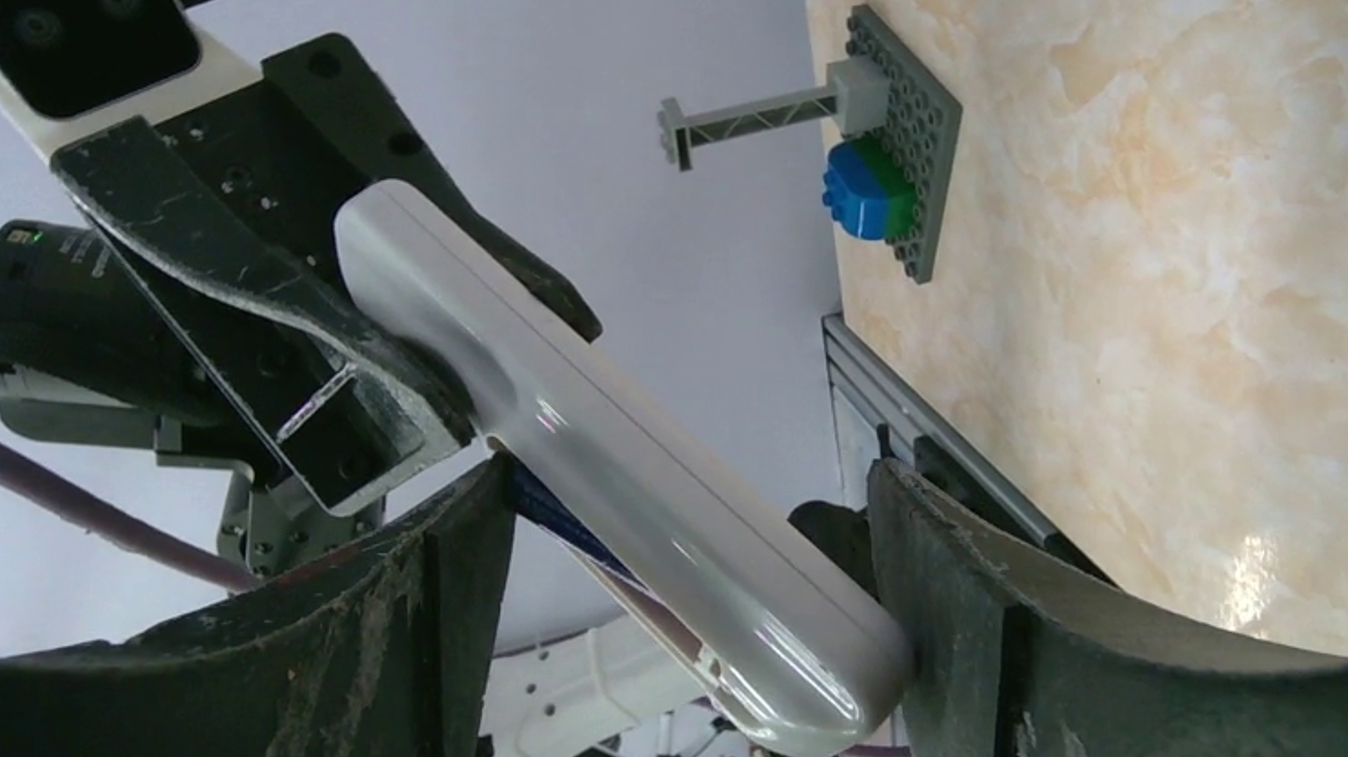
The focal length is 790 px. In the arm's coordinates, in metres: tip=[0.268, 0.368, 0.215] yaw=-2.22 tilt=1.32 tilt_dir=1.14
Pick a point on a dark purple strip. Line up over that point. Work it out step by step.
Dark purple strip: at (543, 506)
Spot straight below the gripper: right of the picture
Gap right in the picture ≈ 0.003 m
Gap up in the picture ≈ 0.009 m
Picture right, in the arm's axes = (cos(yaw), sin(yaw)) = (cos(-2.22), sin(-2.22)) = (-0.605, -0.797)
Picture up, in the arm's axes = (-sin(yaw), cos(yaw)) = (0.797, -0.605)
Move = gap right × picture right + gap up × picture up = 0.003 × (-0.605, -0.797) + 0.009 × (0.797, -0.605) = (0.005, -0.008) m
Goal = tip + move = (0.268, 0.368) + (0.005, -0.008) = (0.273, 0.360) m
Length of the move = √(0.005² + (-0.008)²) = 0.009 m
Lined up before the move (within 0.02 m)? 0.009 < 0.02, so yes
